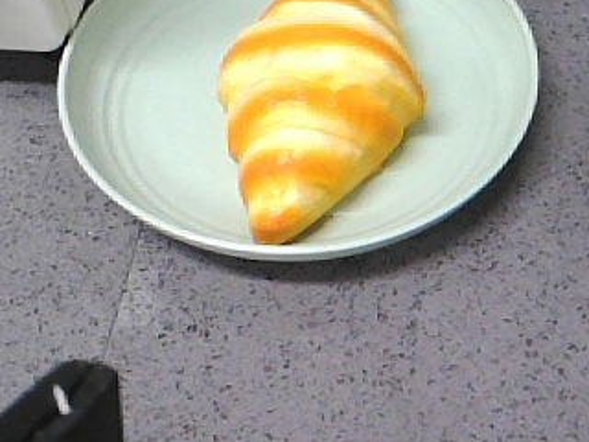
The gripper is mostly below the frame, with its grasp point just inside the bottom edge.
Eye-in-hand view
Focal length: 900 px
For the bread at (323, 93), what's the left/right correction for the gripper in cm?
1.4 cm left
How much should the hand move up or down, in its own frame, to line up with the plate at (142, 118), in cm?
4.3 cm down
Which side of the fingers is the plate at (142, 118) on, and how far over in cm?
9.2 cm left
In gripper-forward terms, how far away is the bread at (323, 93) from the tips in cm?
22.9 cm
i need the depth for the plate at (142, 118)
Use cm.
38.6 cm
